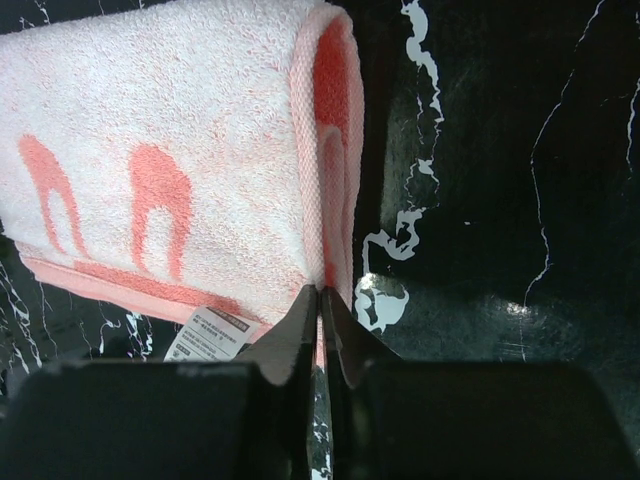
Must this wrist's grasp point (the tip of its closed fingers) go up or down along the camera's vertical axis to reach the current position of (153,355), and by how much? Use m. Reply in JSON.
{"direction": "down", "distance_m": 0.054}

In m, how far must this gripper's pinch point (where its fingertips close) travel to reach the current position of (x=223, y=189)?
0.055

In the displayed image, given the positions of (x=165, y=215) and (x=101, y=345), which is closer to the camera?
(x=165, y=215)

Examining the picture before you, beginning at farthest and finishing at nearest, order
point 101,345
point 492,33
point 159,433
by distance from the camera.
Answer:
point 101,345, point 492,33, point 159,433

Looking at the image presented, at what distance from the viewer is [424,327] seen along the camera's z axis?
15.7 cm

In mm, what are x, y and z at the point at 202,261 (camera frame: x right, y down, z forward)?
(-53, 7, 170)

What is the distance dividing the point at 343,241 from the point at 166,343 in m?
0.158

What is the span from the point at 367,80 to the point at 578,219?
0.265 ft

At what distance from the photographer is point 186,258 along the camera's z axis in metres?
0.174

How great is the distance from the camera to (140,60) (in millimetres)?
146

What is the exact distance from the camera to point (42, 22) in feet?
0.632

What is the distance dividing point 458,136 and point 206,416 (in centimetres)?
11.9

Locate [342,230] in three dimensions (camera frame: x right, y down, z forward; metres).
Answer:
(0.007, -0.005, 0.148)

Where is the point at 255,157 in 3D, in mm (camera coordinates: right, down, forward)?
(-24, -31, 138)

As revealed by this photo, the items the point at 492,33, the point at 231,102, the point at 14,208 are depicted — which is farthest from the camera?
the point at 14,208

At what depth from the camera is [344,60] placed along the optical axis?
0.405 ft

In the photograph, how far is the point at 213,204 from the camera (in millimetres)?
156

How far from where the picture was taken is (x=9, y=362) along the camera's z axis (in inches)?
15.29

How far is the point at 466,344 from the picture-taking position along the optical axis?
152 mm

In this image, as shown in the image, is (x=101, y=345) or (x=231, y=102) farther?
(x=101, y=345)

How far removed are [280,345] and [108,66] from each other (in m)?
0.137

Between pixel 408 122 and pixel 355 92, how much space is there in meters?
0.020

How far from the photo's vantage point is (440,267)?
14.5 centimetres

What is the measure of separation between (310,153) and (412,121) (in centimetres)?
3.7

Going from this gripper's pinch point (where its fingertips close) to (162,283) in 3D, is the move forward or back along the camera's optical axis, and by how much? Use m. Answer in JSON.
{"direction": "forward", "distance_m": 0.052}

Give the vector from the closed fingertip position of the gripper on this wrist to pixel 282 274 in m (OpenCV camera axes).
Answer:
(-0.014, -0.008, 0.005)
